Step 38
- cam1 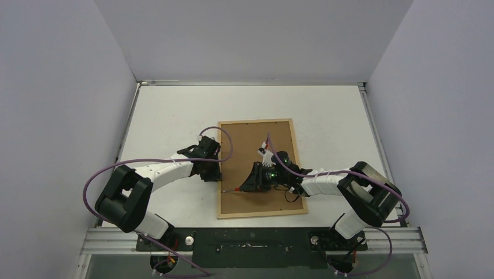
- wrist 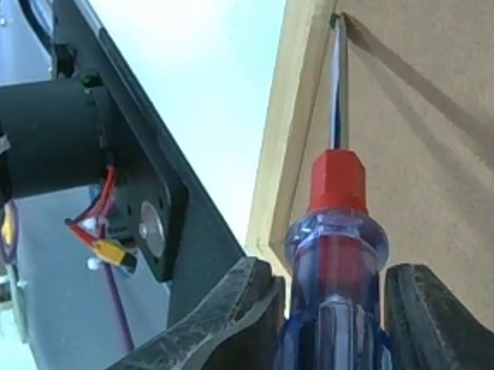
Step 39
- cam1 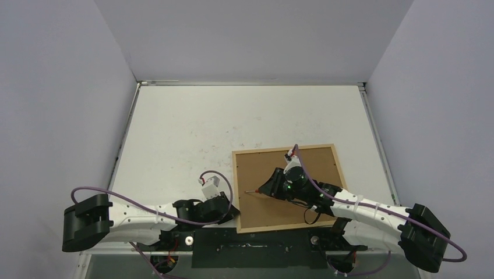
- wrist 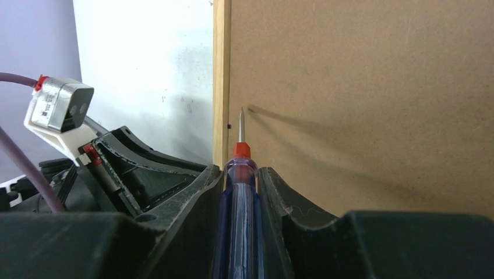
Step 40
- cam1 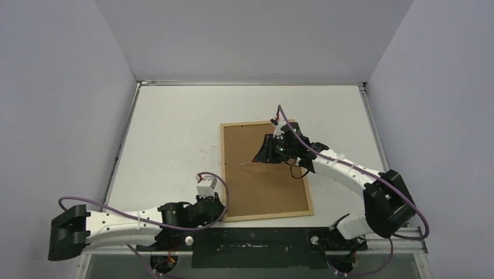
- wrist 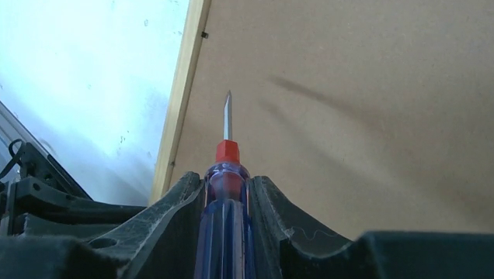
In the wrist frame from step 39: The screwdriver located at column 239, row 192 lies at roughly 0.122 meters from the camera.
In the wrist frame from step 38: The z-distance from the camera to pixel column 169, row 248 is 0.389 meters.
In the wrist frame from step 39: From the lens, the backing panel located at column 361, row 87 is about 0.163 meters away.
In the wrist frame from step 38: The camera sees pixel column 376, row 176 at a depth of 0.210 meters.
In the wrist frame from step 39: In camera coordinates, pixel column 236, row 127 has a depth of 0.252 meters.
